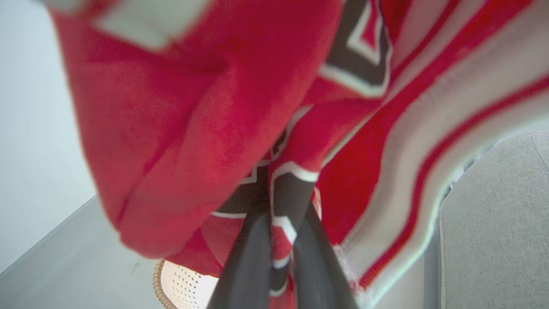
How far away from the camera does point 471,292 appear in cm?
25.8

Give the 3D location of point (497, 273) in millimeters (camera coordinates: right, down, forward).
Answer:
(258, 137, 226)

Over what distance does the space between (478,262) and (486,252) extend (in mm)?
18

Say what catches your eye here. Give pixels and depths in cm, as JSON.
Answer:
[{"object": "basket", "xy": [171, 279], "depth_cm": 36.3}, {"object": "seat", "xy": [493, 222], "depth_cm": 26.3}]

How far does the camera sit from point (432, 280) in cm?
43.5

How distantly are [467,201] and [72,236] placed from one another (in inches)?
38.30

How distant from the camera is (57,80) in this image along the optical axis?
0.462 metres

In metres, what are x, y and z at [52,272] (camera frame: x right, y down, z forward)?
(-0.591, 0.315, 0.522)

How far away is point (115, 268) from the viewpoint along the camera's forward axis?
0.520 m

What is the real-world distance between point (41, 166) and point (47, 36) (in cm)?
29.8

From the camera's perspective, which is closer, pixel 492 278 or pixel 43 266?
pixel 492 278

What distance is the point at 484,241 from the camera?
0.266 meters

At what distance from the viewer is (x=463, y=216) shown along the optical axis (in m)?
0.337

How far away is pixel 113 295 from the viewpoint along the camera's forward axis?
470 millimetres

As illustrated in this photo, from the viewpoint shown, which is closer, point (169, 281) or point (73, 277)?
point (169, 281)

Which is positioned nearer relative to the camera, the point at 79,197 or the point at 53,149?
the point at 53,149

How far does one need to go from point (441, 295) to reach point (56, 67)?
35.02 inches

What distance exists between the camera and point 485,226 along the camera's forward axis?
275 mm
